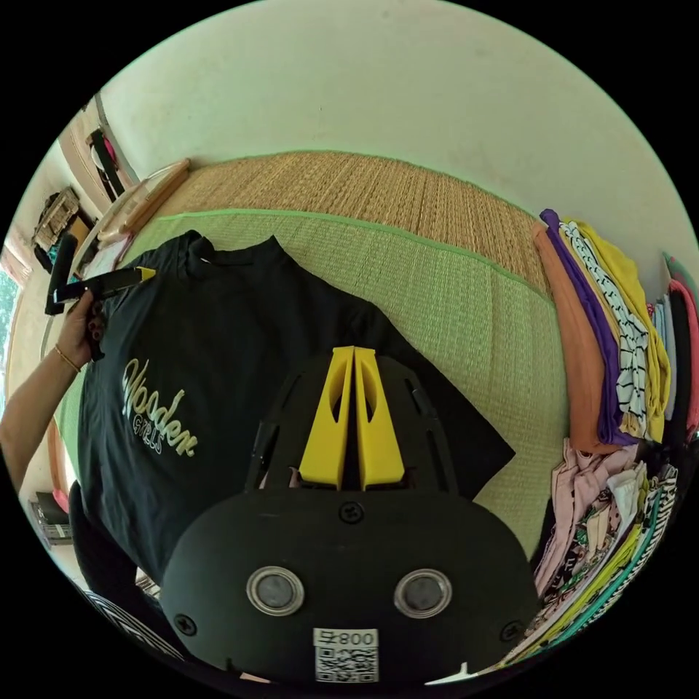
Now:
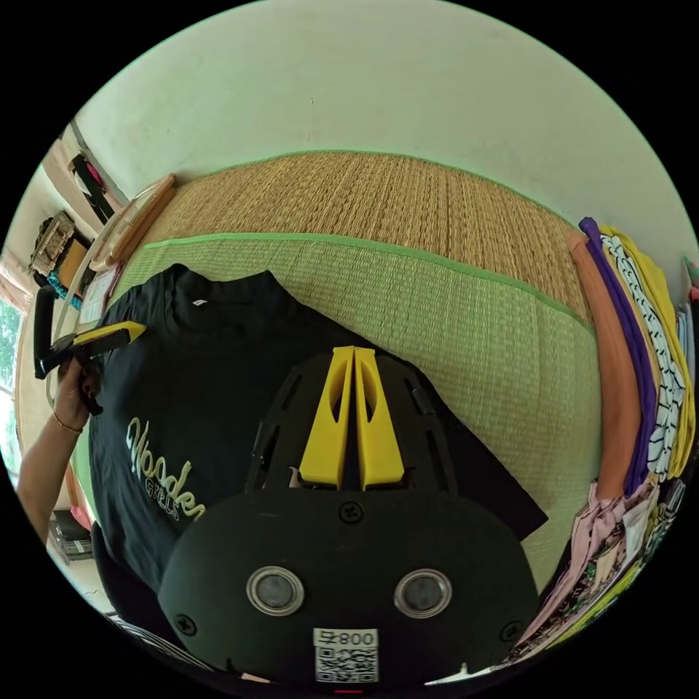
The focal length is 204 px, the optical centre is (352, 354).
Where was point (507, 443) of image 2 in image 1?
[465, 373]
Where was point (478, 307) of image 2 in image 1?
[438, 269]
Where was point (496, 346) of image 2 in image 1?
[452, 297]
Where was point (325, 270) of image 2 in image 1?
[319, 238]
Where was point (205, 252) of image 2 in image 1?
[220, 222]
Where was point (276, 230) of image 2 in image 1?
[282, 208]
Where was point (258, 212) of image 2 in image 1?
[267, 195]
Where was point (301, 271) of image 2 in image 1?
[300, 237]
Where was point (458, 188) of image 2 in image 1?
[434, 186]
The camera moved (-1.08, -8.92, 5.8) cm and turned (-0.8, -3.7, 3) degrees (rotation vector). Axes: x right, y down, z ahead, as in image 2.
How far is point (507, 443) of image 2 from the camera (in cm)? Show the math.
In image 1: (465, 373)
Lens distortion: too large to triangulate
Depth by eye: about 18.6 cm
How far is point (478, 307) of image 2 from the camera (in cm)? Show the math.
In image 1: (438, 269)
Lens distortion: too large to triangulate
Depth by eye: about 23.1 cm
